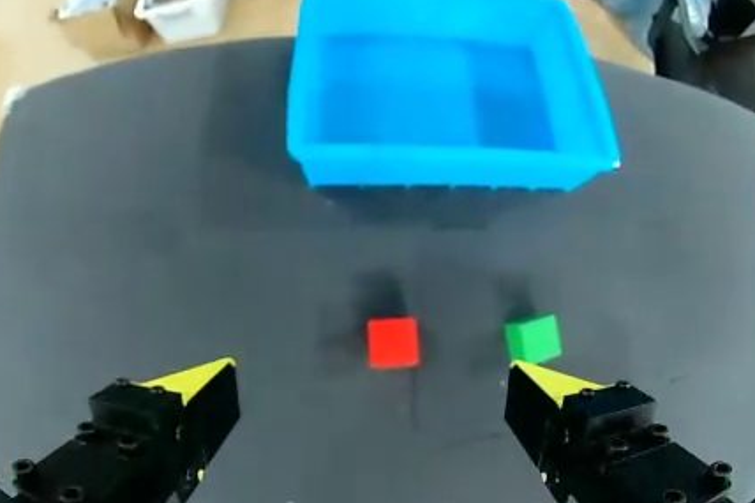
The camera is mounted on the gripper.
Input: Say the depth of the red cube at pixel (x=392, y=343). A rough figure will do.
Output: 23 cm
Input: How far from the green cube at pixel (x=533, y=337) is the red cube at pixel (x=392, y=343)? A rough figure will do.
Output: 10 cm
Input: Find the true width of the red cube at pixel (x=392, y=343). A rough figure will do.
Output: 3 cm
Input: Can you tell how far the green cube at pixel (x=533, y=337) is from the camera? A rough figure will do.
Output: 23 cm
